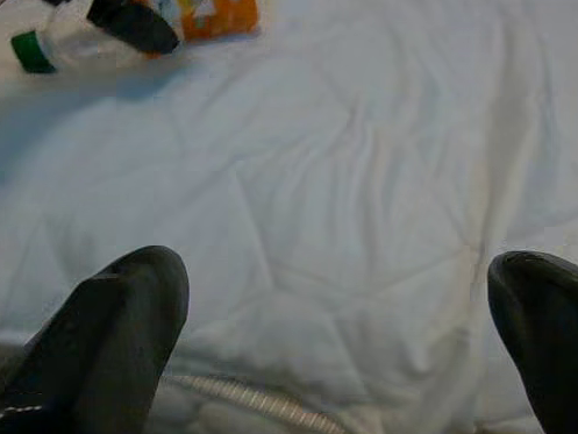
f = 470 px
The spot at pixel (316,73) sits 37.3 centimeters from the camera.
Taking depth into account, the spot at pixel (461,341) and the spot at pixel (414,21) are 29.8 centimeters apart.
Looking through the camera, the spot at pixel (335,388) is about 28.5 centimeters away.
Of the spot at pixel (278,192) and the spot at pixel (414,21), the one sitting further away is the spot at pixel (414,21).
A straight line from the spot at pixel (335,388) to the spot at pixel (278,192) would be 12.8 centimeters long.
Of the spot at pixel (461,341) and the spot at pixel (550,264), the one sitting further away is the spot at pixel (461,341).
Looking through the camera, the spot at pixel (462,372) is about 25.3 centimeters away.
